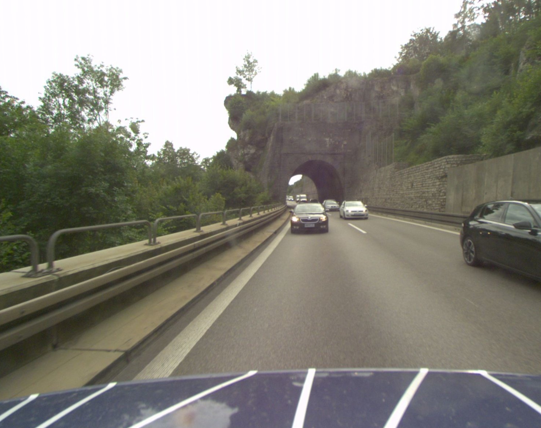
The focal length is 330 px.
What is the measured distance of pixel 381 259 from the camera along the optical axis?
28.9 ft

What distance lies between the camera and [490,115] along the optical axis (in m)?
26.0

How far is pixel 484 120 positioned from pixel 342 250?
27.3 meters

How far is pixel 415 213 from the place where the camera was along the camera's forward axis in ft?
68.4

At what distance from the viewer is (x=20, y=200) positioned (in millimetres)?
14102

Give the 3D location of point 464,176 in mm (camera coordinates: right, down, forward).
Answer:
(9741, -1851, 15371)

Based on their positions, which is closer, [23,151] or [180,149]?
[23,151]

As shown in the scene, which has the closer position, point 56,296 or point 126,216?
point 56,296

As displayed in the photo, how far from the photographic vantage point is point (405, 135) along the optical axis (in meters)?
47.7

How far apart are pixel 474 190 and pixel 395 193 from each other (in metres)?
14.4

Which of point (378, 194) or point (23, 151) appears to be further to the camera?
point (378, 194)

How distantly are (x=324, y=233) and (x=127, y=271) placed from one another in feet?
40.9

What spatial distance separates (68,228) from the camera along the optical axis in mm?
14527

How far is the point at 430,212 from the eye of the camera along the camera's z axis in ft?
64.1

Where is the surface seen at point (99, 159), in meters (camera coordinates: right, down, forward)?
(-6.88, -2.25, 14.75)

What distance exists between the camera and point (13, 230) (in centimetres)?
1360

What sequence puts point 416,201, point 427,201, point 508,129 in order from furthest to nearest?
point 416,201
point 427,201
point 508,129

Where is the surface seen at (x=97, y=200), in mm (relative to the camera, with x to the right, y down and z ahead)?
(-6870, -563, 14638)

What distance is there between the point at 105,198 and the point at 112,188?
5.49 ft

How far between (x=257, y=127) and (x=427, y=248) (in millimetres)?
52016

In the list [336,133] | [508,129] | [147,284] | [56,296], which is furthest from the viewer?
[336,133]

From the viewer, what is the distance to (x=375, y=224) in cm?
1987

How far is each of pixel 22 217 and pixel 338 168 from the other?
140 ft
